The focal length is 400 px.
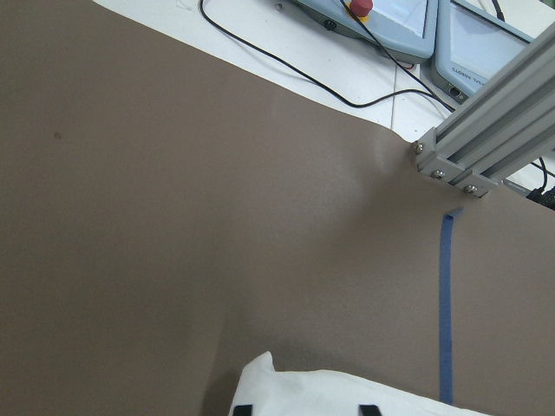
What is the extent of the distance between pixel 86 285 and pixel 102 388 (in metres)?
0.051

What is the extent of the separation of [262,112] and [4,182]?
171 millimetres

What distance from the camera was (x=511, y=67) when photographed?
25.5 centimetres

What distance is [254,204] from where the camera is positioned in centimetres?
26.5

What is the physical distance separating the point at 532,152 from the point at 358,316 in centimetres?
17.5

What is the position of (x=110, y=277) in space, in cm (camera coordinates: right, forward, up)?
(-8.9, 21.4, -3.6)

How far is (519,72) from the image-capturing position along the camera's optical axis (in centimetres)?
25.1

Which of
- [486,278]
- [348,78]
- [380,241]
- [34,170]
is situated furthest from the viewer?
[348,78]

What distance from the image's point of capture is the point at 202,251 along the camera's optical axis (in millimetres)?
238

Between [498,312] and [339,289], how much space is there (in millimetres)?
131

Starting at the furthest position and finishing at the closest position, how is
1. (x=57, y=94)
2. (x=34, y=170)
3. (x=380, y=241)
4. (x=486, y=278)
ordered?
(x=486, y=278)
(x=380, y=241)
(x=57, y=94)
(x=34, y=170)

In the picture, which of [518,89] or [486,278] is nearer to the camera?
[518,89]

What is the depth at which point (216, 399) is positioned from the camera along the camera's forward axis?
206 mm

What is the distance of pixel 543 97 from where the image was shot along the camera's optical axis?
249 millimetres

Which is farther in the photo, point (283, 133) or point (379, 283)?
point (283, 133)

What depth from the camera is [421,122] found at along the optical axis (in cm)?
53.8

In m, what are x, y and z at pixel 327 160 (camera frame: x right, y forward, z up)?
(0.037, 0.304, 0.037)

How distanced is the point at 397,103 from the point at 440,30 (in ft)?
0.561

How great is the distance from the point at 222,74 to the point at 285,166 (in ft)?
0.293

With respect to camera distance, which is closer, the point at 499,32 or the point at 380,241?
the point at 380,241

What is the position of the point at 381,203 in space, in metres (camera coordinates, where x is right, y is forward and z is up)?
(0.079, 0.305, 0.005)

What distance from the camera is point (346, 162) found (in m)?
0.310

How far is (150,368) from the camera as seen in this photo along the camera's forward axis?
20.1 cm
